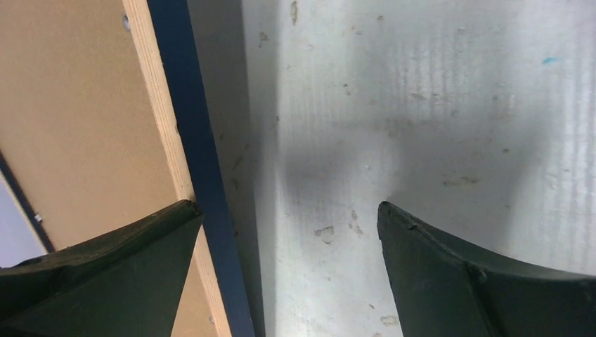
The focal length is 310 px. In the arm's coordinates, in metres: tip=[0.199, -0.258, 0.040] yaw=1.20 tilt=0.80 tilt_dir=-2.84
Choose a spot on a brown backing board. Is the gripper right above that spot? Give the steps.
Brown backing board: pixel (81, 133)
Going straight down, the gripper lands at: (317, 189)
Gap right in the image: about -0.173 m
Gap up in the image: about 0.023 m
Image right, in the arm's axes = (cos(yaw), sin(yaw)) = (cos(1.20), sin(1.20)) = (0.362, 0.932)
Image up, in the arm's axes = (-sin(yaw), cos(yaw)) = (-0.932, 0.362)
Move = gap right * image right + gap up * image up = -0.173 * (0.362, 0.932) + 0.023 * (-0.932, 0.362) = (-0.084, -0.153) m
Goal = tip + move = (0.199, -0.258) + (-0.084, -0.153) = (0.115, -0.411) m
Length of the move = sqrt((-0.084)^2 + (-0.153)^2) = 0.175 m
Lined up (within 0.02 m)? 0.175 >= 0.02, so no
